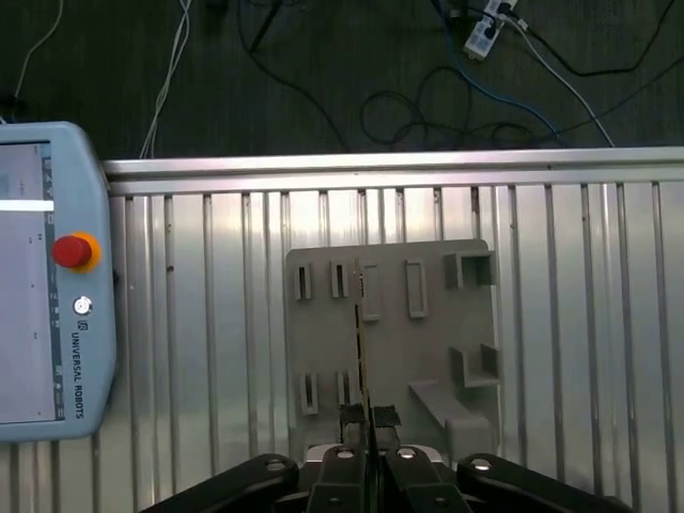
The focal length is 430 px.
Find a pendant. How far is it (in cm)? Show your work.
Location: (53, 322)
Edge pixels: (58, 122), (58, 438)
Span in the image = 438 − 122 = 316 px
True span ≈ 29.2 cm
Depth = focal length × true span ÷ span in the image = 430 × 29.2 ÷ 316 = 39.7 cm
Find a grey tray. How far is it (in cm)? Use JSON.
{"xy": [401, 354], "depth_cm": 42.8}
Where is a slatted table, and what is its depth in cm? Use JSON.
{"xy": [599, 322], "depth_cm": 44.4}
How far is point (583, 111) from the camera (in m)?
1.323
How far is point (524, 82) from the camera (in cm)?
131.8
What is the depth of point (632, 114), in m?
1.333
